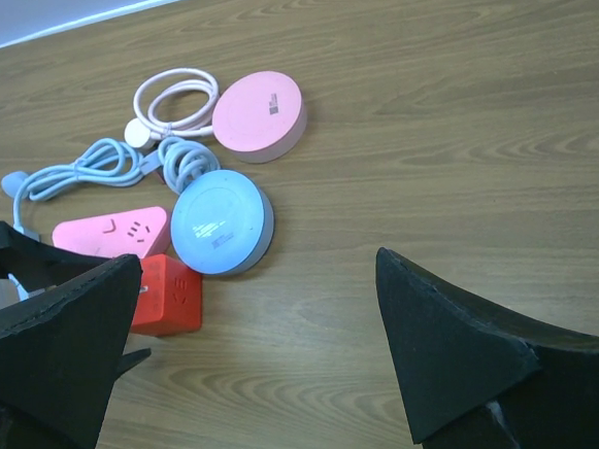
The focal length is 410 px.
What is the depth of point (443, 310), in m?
0.091
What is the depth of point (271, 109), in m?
0.422
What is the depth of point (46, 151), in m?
0.588
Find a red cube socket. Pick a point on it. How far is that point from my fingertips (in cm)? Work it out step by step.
Where the fingertips would meet: pixel (256, 260), depth ≈ 14.9 cm
Red cube socket: pixel (169, 307), depth ≈ 34.9 cm
Forward = object depth - fingertip depth = 34.9 - 14.9 = 20.0 cm
Right of the fingertips ≈ -8.2 cm
Down from the fingertips ≈ 6.6 cm
Total distance = sqrt(forward^2 + right^2 + down^2) = sqrt(20.0^2 + (-8.2)^2 + 6.6^2) = 22.6 cm
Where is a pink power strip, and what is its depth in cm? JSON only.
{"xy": [139, 231], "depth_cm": 41.9}
